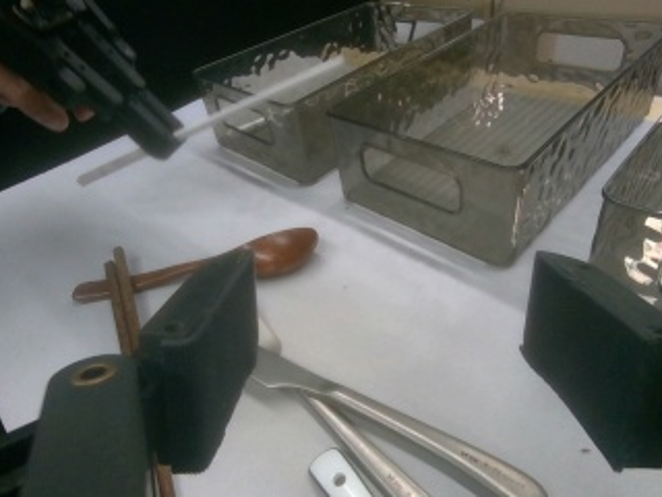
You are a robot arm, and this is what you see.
What is the distance between the camera and point 286,191? Roughly is fine. Tell me briefly. Answer: From the viewpoint of this photo, point 286,191 is 16 in away.
how far away is point 63,63 from the camera in this shot
Roughly is fine. Tell me briefly. Answer: The z-distance from the camera to point 63,63 is 11 in.
At what distance from the camera does point 338,286 appear? Roughly is fine. Tell me briefly. Answer: In this image, the depth of point 338,286 is roughly 12 in.
How much more remote from the camera is point 102,44 than point 160,425? Roughly is fine. Tell me briefly. Answer: From the viewpoint, point 102,44 is farther than point 160,425 by approximately 9 in.
